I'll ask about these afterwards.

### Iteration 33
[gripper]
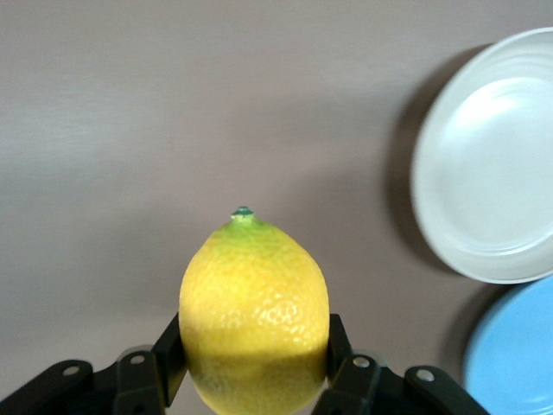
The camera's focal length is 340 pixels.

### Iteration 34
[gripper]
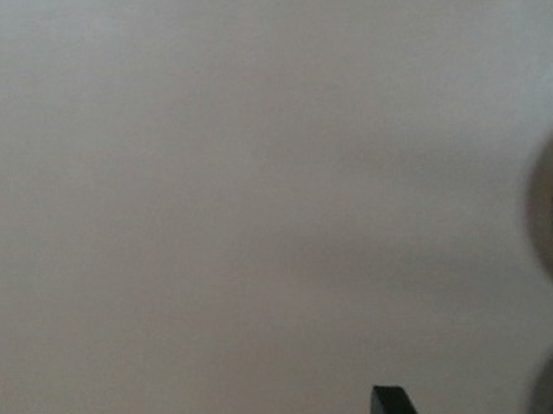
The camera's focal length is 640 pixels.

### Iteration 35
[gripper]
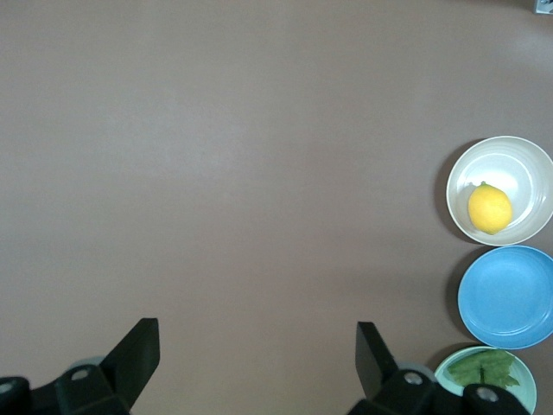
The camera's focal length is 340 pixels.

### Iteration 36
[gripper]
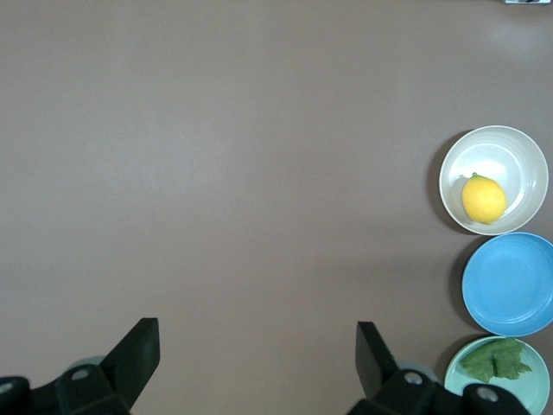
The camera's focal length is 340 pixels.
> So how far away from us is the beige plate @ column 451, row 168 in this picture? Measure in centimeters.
61.4
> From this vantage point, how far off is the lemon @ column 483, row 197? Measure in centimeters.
56.6
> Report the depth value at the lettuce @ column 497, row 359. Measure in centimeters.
63.2
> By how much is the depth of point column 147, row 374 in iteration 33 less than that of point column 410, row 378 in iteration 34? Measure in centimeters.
50.1
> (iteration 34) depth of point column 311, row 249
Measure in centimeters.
57.2
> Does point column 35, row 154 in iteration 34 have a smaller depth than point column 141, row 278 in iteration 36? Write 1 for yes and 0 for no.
1
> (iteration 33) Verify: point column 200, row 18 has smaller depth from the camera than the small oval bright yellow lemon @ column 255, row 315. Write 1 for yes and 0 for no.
0
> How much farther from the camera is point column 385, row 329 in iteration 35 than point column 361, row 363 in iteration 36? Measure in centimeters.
51.4
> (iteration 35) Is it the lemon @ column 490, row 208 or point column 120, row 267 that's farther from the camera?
point column 120, row 267
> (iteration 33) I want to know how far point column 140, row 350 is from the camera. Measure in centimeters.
11.6
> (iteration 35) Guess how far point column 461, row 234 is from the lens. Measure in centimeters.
63.2
